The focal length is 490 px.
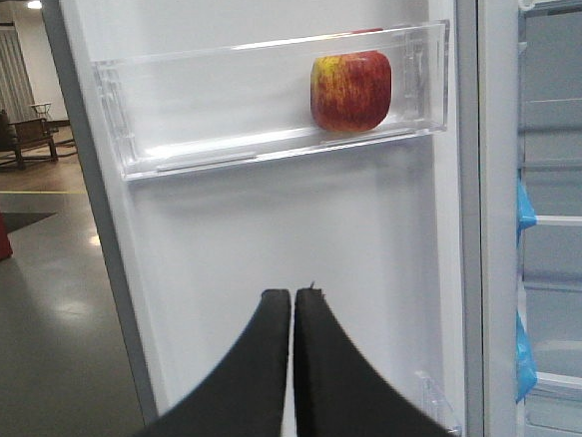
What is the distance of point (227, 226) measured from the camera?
1.581ft

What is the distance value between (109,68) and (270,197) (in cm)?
18.1

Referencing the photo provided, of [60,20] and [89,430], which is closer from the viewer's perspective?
[60,20]

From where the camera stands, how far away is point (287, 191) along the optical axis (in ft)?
1.586

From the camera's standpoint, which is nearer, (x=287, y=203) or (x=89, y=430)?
(x=287, y=203)

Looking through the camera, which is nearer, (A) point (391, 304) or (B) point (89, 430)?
(A) point (391, 304)

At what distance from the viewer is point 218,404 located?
7.1cm

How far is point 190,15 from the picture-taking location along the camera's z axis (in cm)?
41.2

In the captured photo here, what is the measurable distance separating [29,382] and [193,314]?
1.890 m

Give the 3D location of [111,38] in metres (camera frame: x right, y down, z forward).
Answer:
(-0.145, -0.146, 0.399)

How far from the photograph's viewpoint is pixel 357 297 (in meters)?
0.535

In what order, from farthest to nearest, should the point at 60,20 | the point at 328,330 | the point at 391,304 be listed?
the point at 391,304
the point at 60,20
the point at 328,330

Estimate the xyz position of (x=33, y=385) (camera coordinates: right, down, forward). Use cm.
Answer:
(-102.1, 66.3, 201.0)

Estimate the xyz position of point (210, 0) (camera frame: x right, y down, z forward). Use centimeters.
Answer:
(-6.8, -18.3, 41.1)

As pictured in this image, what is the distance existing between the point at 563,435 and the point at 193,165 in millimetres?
1021

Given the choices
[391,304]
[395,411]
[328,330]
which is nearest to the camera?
[395,411]

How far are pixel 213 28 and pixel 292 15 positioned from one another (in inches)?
2.77

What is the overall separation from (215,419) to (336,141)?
1.247 ft

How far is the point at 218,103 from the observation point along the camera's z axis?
1.446 ft

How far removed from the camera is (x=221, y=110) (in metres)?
0.442

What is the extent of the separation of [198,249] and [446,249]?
0.249 m

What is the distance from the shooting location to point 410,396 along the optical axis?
58.0 centimetres

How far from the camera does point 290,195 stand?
1.594ft
